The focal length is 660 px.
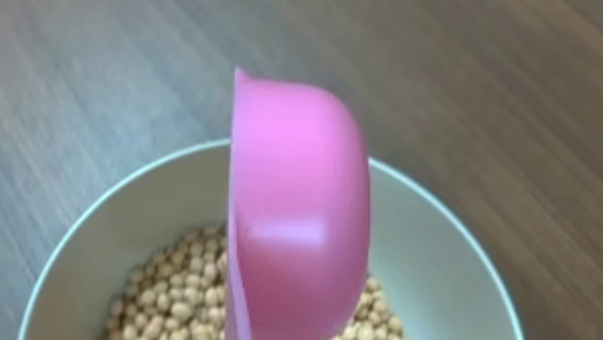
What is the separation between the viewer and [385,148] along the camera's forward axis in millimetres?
390

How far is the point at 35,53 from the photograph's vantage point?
0.403 m

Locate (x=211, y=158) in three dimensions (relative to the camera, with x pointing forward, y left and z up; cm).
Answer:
(25.3, 3.5, 0.4)

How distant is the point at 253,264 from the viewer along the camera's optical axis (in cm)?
10.3

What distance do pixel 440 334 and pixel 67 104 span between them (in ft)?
0.828

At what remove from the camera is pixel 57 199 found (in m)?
0.349

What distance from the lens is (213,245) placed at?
27.6 centimetres

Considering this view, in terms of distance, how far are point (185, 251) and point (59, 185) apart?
0.120 m

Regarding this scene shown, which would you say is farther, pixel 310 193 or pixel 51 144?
pixel 51 144

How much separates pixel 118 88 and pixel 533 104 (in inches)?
10.16

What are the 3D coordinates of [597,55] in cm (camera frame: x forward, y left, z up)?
(44.8, -19.7, 7.6)

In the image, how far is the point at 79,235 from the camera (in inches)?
9.09

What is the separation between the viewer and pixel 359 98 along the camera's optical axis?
16.07 inches

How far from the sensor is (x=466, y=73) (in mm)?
428

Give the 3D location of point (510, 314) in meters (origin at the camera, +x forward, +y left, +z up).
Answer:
(0.226, -0.070, -0.049)

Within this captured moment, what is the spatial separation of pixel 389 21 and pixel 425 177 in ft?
0.407

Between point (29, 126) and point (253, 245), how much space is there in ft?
1.024

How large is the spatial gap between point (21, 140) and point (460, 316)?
0.851 ft

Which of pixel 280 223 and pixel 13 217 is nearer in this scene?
pixel 280 223

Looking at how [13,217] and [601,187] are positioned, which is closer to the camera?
[13,217]

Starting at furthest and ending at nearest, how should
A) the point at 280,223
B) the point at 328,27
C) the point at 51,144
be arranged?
the point at 328,27 → the point at 51,144 → the point at 280,223

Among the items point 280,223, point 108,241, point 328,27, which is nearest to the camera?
point 280,223

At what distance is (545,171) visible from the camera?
0.392 meters
